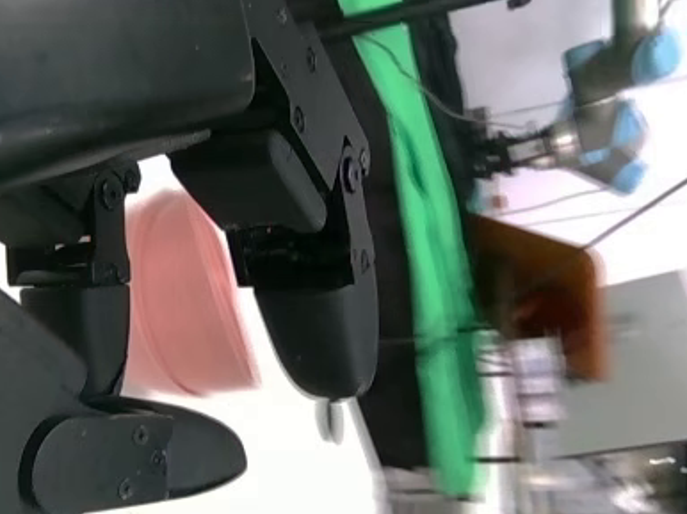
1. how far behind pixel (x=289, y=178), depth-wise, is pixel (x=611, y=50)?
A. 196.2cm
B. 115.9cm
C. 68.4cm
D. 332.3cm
B.
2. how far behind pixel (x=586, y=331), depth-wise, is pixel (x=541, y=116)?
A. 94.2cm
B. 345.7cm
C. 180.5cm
A.
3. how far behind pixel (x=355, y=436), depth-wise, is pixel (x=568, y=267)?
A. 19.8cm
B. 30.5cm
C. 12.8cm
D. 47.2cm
B.
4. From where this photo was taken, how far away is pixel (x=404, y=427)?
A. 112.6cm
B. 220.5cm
A.
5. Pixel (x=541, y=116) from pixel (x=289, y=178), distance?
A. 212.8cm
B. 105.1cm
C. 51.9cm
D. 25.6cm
A.
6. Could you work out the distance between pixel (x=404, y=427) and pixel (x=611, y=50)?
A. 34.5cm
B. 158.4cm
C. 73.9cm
C.
